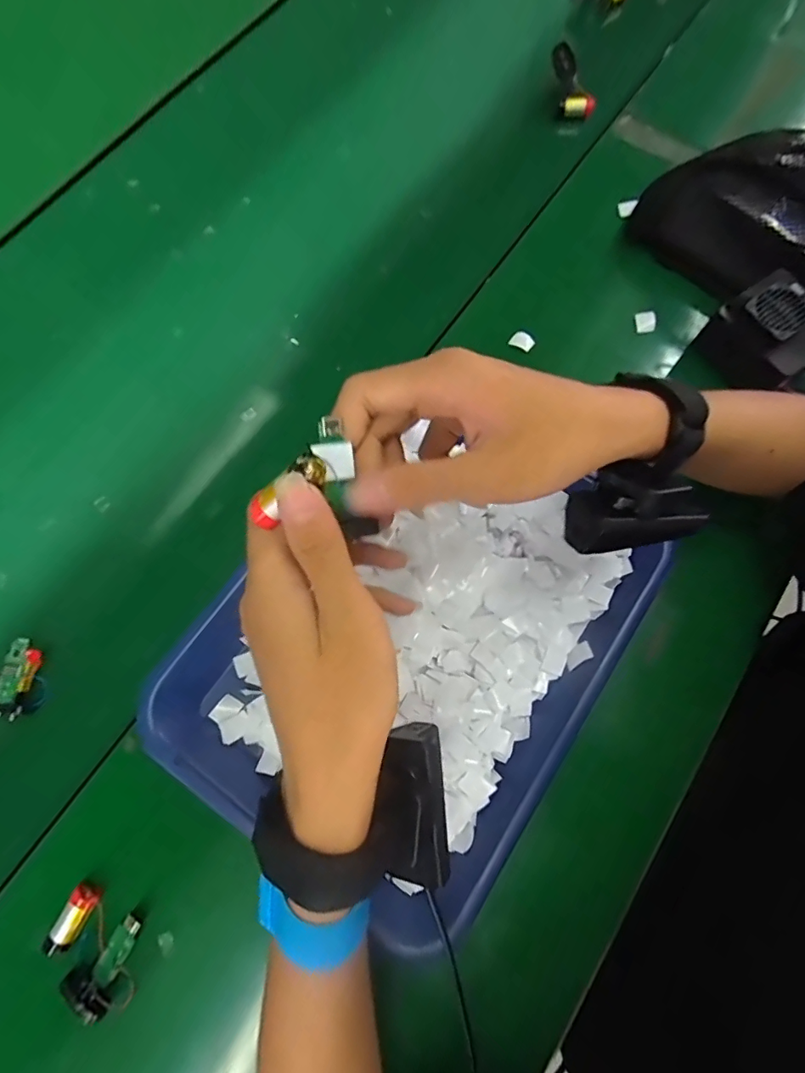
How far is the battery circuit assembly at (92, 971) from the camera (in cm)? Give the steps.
Edges: (88, 881), (88, 1025)
True size ≈ 9.0 cm
Size in pixels = 1025 - 881 = 144 px
Focal length ≈ 490 px
Depth = focal length × true size / size in pixels = 490 × 9.0 / 144 = 30.6 cm
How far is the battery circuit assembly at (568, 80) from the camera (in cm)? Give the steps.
Edges: (567, 42), (579, 121)
True size ≈ 8.0 cm
Size in pixels = √((579 - 567)² + (121 - 42)²) = 80 px
Depth = focal length × true size / size in pixels = 490 × 8.0 / 80 = 49.0 cm
